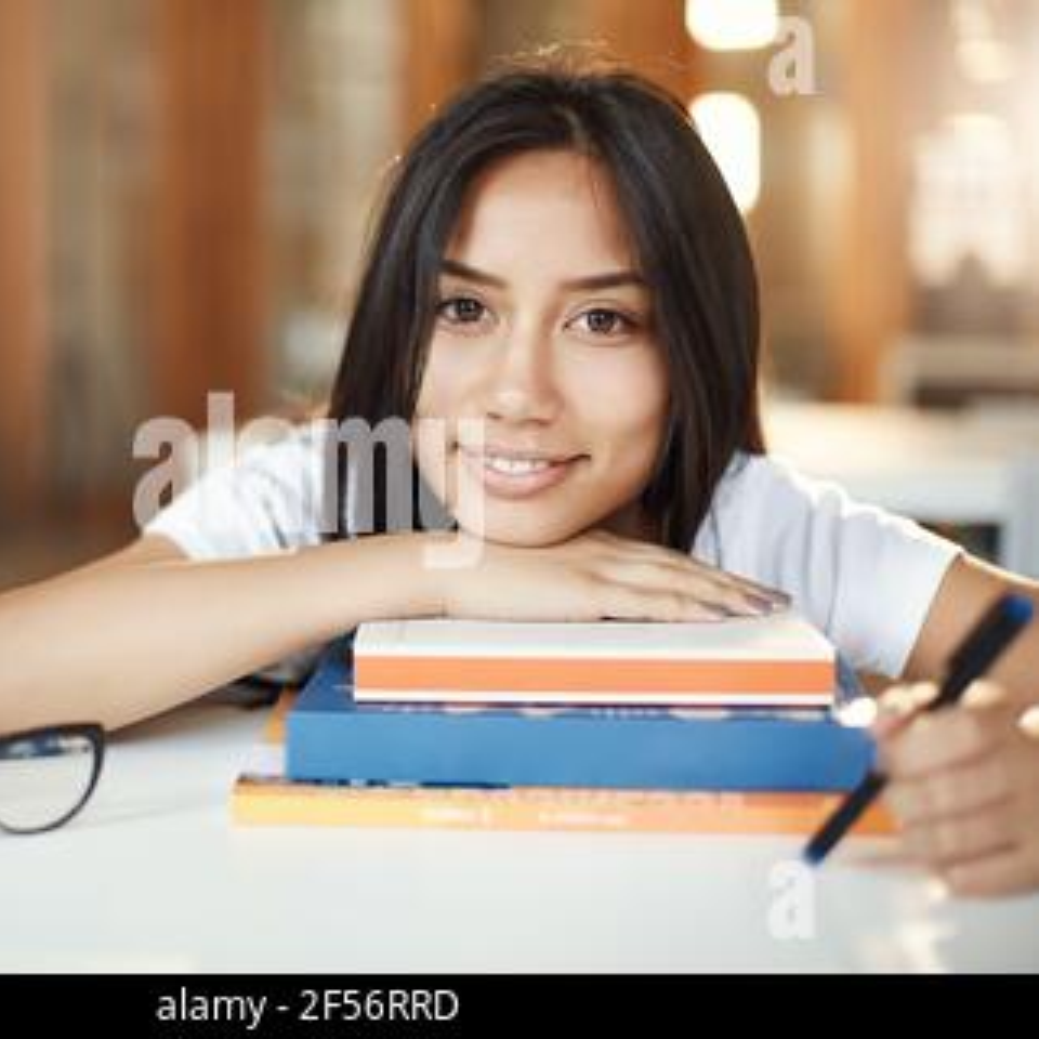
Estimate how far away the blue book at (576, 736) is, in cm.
117.8
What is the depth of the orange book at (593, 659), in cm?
118.8
